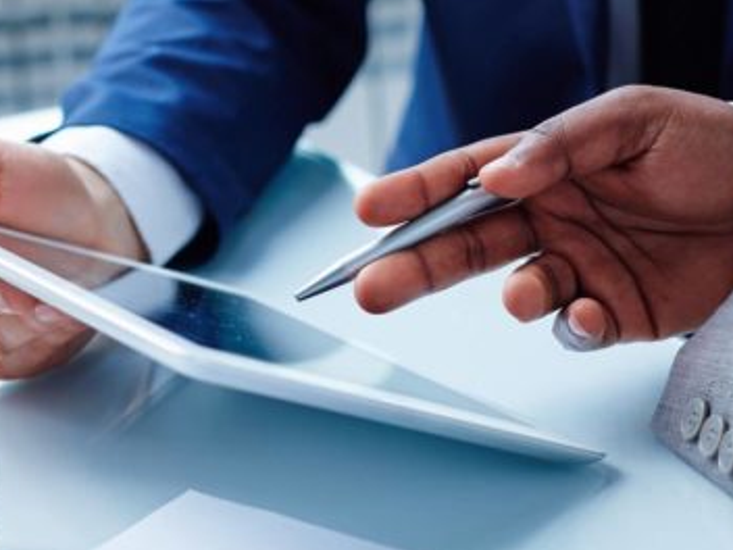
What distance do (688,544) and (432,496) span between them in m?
0.11

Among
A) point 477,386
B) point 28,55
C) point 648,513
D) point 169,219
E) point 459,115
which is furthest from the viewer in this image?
point 28,55

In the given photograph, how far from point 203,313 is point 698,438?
0.23 m

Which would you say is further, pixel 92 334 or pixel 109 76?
pixel 109 76

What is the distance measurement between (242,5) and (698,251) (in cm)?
48

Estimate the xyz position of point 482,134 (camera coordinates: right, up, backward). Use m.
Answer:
(0.10, 0.12, -1.35)

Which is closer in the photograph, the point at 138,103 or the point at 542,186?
the point at 542,186

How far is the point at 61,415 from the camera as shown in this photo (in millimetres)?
772

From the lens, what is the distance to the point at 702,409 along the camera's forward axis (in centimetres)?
67

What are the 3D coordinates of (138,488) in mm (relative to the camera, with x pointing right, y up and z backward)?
(-102, -96, -692)

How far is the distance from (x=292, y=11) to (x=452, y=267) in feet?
1.57

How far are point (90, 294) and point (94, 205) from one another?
21cm

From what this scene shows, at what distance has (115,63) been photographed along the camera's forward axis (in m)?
1.07

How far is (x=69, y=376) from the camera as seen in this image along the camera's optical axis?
0.82m

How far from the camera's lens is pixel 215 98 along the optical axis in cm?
105

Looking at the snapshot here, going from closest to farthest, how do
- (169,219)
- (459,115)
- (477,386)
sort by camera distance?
(477,386)
(169,219)
(459,115)

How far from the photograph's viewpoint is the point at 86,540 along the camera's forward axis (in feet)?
2.14

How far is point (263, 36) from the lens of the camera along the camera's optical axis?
114cm

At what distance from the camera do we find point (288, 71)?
114 centimetres

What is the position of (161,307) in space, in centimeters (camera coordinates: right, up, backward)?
(-9, -1, -70)

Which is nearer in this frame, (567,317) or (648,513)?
(648,513)

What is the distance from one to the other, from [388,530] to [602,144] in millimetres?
230

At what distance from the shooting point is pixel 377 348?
797 mm
